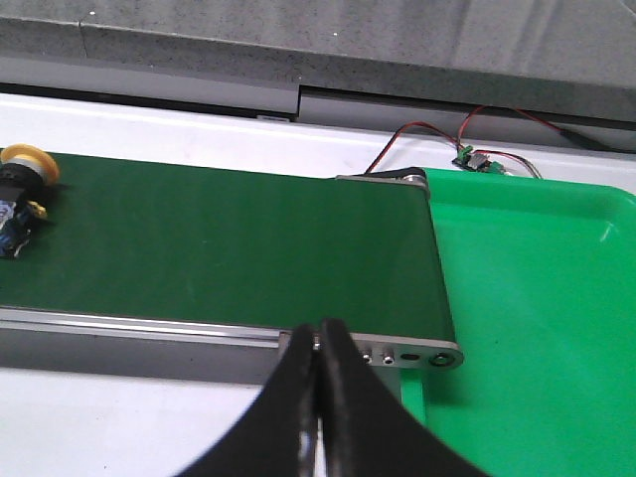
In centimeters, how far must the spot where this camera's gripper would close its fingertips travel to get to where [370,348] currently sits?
18.8

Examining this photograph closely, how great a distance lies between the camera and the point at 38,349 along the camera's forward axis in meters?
0.319

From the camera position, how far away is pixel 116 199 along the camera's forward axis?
359 mm

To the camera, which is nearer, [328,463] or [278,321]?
[328,463]

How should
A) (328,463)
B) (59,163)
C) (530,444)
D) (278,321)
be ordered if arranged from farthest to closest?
1. (59,163)
2. (530,444)
3. (278,321)
4. (328,463)

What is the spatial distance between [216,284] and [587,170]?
1.487 feet

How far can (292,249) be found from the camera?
1.118ft

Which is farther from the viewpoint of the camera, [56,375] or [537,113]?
[537,113]

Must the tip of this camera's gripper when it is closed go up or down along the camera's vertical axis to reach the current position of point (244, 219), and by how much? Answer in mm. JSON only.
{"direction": "up", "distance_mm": 38}

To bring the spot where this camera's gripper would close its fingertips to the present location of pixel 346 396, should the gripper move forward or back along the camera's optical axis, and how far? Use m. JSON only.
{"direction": "back", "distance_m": 0.037}

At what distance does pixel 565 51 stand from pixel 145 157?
481mm

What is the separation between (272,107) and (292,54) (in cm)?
8.1

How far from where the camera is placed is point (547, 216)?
0.489 metres

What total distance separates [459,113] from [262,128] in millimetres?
224

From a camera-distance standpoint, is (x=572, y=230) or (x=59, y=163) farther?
(x=572, y=230)

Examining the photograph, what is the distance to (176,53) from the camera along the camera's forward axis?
507 millimetres

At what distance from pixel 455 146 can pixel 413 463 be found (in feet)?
1.775

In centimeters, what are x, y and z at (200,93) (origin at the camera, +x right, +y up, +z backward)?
(-13.0, 15.1, -55.8)

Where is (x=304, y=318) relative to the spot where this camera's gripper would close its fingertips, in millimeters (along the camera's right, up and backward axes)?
(-9, -25, -186)

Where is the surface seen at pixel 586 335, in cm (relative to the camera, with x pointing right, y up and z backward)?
(21.5, -8.6, -39.1)

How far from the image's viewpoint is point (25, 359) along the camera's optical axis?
1.080 ft

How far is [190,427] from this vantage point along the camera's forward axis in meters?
0.316

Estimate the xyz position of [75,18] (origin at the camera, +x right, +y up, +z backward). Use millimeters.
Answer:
(-243, 212, -501)

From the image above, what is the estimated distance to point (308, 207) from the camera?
14.67 inches

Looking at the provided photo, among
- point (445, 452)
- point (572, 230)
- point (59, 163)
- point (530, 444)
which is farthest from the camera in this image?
point (572, 230)

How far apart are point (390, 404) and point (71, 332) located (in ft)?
0.891

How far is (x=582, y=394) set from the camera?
35.3cm
